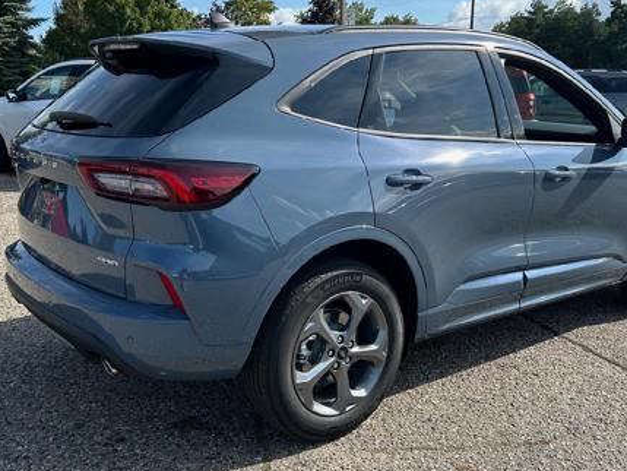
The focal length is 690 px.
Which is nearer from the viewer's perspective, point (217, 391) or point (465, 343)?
point (217, 391)

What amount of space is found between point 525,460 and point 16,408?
2.33 metres

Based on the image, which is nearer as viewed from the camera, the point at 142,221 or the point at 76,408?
the point at 142,221

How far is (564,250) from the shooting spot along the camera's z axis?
3.88 metres

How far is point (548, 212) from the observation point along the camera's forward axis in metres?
3.75

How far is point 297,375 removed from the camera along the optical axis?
2.86 metres

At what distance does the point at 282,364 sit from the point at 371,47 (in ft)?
4.91

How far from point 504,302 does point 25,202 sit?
2443 mm

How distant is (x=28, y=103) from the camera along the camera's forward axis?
10.1m

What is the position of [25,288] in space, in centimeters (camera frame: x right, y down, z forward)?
(-130, 24, 313)

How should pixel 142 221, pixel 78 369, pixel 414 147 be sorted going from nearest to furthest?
pixel 142 221
pixel 414 147
pixel 78 369

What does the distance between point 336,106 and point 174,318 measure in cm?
114

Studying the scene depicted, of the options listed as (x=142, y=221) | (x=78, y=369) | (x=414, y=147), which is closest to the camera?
(x=142, y=221)

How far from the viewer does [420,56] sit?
334cm

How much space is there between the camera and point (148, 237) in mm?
2568

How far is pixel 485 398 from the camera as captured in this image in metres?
3.44

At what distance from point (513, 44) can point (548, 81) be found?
1.16 ft

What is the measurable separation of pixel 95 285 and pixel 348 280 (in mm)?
1024

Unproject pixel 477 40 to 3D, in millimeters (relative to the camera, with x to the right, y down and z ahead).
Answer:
(867, -1033, 3608)

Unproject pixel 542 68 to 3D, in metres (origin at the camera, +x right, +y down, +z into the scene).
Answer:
(1.32, -0.96, 3.90)

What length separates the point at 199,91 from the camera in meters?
2.70

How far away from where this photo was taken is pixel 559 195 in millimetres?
3785
